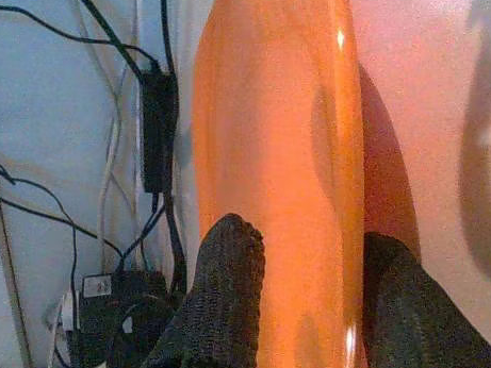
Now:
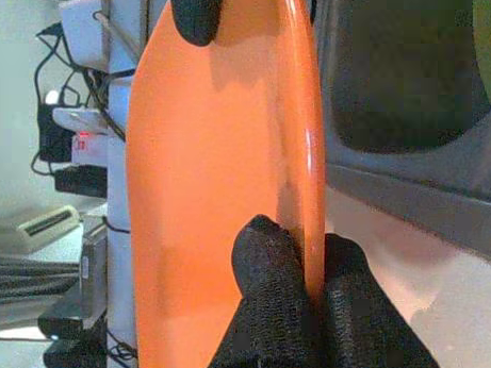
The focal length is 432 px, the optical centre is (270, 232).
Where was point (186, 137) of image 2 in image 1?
out of view
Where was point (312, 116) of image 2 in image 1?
moved
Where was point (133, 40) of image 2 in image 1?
out of view
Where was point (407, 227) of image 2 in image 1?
out of view
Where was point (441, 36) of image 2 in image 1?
out of view
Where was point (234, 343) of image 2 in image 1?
on the gripper
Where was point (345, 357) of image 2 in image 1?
on the gripper
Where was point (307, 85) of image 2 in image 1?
moved
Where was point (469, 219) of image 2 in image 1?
out of view
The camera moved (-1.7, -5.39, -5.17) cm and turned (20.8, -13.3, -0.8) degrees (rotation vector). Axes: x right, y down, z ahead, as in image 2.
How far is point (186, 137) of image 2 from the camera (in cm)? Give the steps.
Match in image 1: out of view, so can't triangulate
Estimated depth ≈ 20.1 cm
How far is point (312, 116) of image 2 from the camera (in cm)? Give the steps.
Match in image 1: it moved, so can't triangulate
Estimated depth ≈ 7.5 cm
